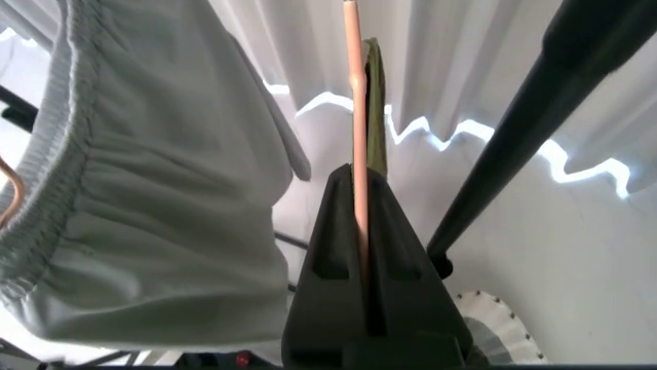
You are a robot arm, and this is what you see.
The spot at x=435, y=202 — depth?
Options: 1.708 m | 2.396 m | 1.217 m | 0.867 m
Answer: 1.217 m
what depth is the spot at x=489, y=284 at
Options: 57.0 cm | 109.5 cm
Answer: 109.5 cm
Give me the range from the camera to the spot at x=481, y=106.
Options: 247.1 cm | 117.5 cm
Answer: 117.5 cm
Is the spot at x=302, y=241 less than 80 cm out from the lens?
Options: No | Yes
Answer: No
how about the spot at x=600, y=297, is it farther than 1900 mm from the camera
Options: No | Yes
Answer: No
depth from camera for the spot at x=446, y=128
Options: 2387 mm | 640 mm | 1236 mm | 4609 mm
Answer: 1236 mm
